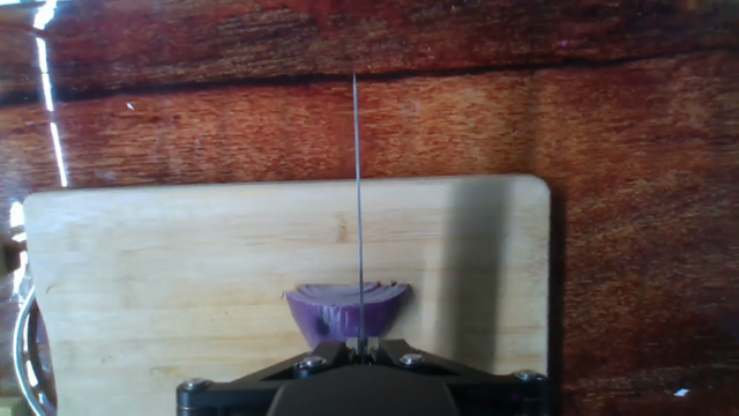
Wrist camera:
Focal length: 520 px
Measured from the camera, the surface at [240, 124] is 13 inches away.
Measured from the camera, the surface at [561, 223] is 14 inches away.
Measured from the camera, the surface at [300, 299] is 13 inches away.
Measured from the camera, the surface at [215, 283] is 13 inches away.
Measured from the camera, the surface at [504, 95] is 13 inches away.
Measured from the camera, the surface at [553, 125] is 13 inches away.
